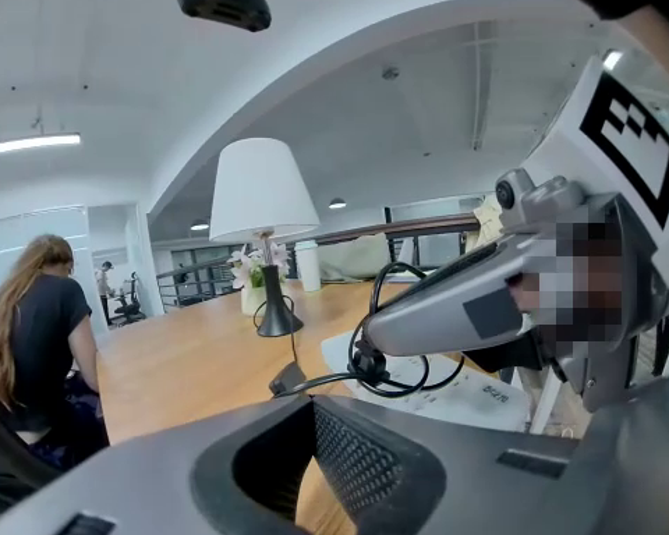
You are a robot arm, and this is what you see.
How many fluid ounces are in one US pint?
16 US fluid ounces
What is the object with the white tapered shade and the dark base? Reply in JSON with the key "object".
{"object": "table lamp"}
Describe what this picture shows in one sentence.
A wide-angle view past grey gripper parts shows a wooden table in a bright indoor space, with a person with long hair at the left.
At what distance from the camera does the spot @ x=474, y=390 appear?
0.14 m.
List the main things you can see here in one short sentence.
I can see a lamp, flowers, a white bottle, a black cable, a wooden table, grey robotic gripper parts and people.
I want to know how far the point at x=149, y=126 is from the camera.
2.35 m.
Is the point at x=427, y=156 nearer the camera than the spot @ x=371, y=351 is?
No.
